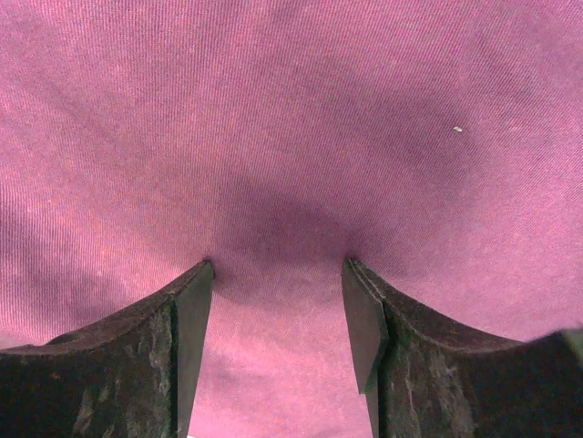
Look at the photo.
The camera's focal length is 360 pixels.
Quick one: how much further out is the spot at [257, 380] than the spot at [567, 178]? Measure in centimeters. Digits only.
8
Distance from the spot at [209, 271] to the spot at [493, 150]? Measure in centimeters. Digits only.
11
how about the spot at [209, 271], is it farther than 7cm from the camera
Yes
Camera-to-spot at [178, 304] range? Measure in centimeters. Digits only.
10
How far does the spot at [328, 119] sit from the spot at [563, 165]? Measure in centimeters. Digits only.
8
